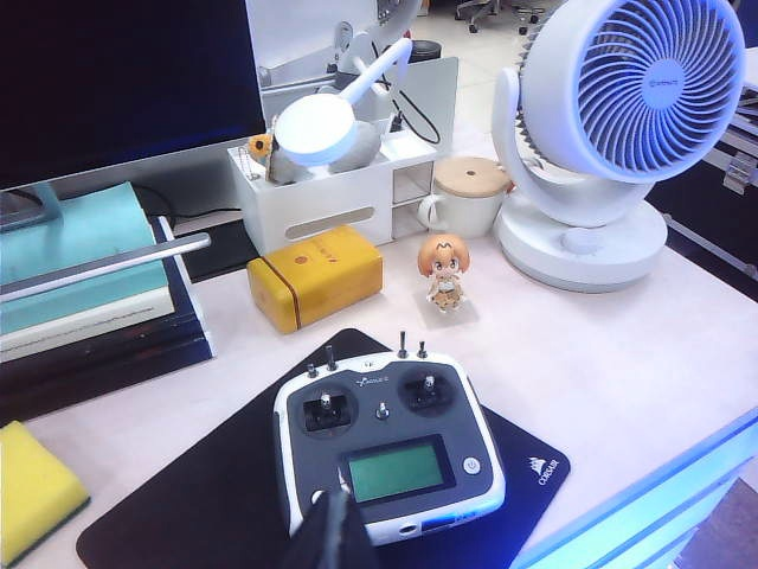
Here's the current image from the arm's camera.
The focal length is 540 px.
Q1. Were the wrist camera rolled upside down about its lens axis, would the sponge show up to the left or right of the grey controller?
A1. right

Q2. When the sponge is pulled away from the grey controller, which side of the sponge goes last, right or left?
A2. right

